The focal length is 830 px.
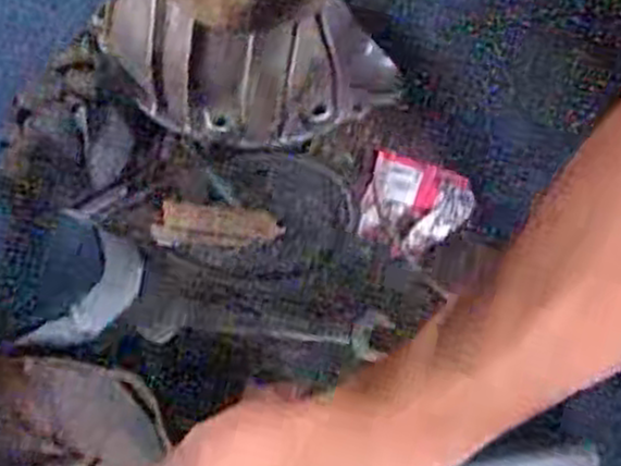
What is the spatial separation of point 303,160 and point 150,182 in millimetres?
153

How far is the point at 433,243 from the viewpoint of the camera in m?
0.80

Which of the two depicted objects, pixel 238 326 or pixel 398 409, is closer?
pixel 398 409

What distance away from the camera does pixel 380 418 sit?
30.2cm

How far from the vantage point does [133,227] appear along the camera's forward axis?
31.52 inches

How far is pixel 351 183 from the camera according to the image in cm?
83.2

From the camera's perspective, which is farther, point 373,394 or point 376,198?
point 376,198

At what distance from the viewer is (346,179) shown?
83.3 centimetres

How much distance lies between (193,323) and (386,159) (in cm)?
25.1

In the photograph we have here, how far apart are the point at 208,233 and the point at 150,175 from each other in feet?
0.26

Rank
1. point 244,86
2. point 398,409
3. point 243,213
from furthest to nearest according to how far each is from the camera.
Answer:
point 243,213 → point 244,86 → point 398,409

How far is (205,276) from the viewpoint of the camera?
80.5 centimetres

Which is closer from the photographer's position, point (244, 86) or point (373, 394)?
point (373, 394)

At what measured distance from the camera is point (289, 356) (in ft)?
2.59

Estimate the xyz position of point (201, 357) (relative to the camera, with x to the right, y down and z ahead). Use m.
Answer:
(-0.103, 0.118, 0.785)

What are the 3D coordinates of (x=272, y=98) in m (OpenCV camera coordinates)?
(-0.035, -0.123, 0.763)

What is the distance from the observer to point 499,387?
0.29 metres

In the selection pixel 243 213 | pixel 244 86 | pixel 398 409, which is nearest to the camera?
pixel 398 409

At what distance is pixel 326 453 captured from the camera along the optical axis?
0.31 meters

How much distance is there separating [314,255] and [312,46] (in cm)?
20.4

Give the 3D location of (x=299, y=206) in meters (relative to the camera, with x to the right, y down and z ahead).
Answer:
(-0.011, -0.027, 0.829)

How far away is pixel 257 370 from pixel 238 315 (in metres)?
0.06

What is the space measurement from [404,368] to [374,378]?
1.3cm
